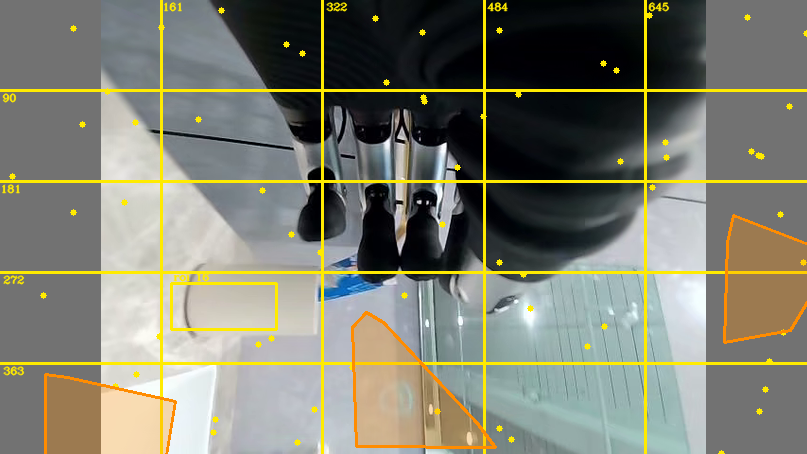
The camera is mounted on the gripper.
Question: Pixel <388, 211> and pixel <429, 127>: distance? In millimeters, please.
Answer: Approximately 44 millimetres

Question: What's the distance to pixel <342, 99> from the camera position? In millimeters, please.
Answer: Approximately 82 millimetres

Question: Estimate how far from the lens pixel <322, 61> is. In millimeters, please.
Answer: Approximately 69 millimetres

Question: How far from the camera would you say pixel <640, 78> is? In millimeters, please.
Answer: Approximately 41 millimetres

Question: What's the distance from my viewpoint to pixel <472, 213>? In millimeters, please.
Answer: Approximately 77 millimetres

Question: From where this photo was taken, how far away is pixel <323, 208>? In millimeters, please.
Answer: Approximately 129 millimetres

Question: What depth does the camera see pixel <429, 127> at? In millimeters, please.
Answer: Approximately 119 millimetres

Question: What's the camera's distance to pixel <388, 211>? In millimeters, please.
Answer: Approximately 145 millimetres

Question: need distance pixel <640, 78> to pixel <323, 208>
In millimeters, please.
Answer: Approximately 112 millimetres

